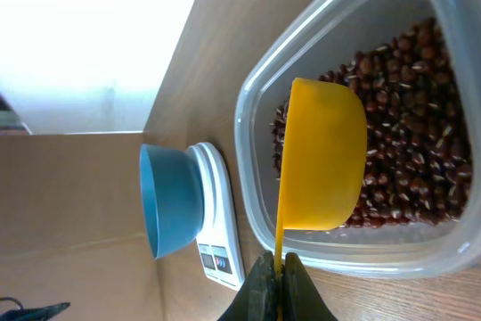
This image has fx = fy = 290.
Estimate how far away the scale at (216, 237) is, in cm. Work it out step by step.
Physical span ≈ 21.7 cm
Edge pixels: (202, 143), (225, 286)
Span in the image = √((225 - 202)² + (286 - 143)²) = 145 px
Depth = focal length × physical span / span in the image = 290 × 21.7 / 145 = 43.4 cm
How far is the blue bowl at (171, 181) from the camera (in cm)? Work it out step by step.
Physical span ≈ 14.1 cm
Edge pixels: (165, 148), (180, 248)
Span in the image = √((180 - 165)² + (248 - 148)²) = 101 px
Depth = focal length × physical span / span in the image = 290 × 14.1 / 101 = 40.5 cm
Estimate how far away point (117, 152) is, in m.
1.131
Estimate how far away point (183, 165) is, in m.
0.399
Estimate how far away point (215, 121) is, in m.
0.462
